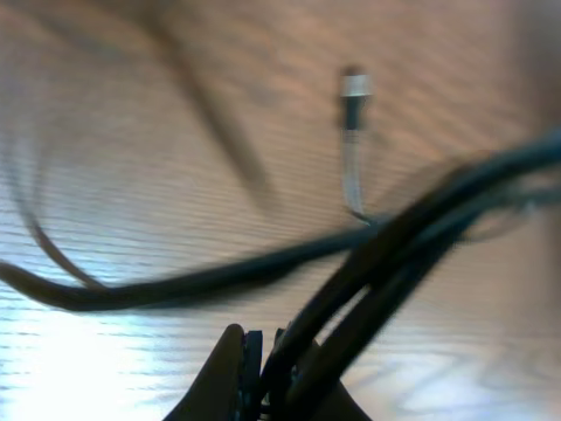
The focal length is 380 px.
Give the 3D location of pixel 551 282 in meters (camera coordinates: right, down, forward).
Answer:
(0.309, 0.082, 0.441)

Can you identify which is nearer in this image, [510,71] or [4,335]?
[4,335]

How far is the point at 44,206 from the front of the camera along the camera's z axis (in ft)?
0.546

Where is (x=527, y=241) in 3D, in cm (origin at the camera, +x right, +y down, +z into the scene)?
(25.0, 3.1, 38.9)

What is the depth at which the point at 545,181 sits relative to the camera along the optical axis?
37.7cm

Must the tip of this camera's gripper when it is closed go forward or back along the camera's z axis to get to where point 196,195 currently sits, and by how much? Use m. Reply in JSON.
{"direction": "forward", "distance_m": 0.106}

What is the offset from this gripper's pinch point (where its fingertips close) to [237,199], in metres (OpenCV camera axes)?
(-0.020, -0.040, 0.118)

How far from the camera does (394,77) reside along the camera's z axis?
9.68 inches

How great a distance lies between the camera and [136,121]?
0.578 feet

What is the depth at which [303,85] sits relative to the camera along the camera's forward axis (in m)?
0.214

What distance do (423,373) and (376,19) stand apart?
0.309m

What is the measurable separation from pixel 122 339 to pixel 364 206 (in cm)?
17.2

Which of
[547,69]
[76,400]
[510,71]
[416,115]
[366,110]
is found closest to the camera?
[76,400]

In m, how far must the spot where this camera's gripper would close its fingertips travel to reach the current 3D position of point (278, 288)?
0.151

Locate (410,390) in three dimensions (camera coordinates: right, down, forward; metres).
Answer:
(0.122, 0.168, 0.357)

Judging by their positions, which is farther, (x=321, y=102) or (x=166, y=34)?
(x=321, y=102)

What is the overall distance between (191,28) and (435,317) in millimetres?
306

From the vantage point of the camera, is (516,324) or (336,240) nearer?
(336,240)

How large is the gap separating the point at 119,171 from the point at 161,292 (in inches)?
2.78

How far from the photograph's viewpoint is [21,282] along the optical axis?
0.170 metres

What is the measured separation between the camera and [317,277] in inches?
10.23

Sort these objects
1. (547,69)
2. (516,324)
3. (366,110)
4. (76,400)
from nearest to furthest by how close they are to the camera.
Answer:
1. (76,400)
2. (366,110)
3. (547,69)
4. (516,324)

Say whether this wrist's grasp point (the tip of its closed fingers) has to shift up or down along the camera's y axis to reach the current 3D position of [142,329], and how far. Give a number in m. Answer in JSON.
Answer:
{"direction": "down", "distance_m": 0.031}

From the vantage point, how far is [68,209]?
0.563ft

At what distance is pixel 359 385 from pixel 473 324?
0.146 metres

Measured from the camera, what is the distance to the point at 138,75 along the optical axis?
0.171 meters

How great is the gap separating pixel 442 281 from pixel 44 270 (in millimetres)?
300
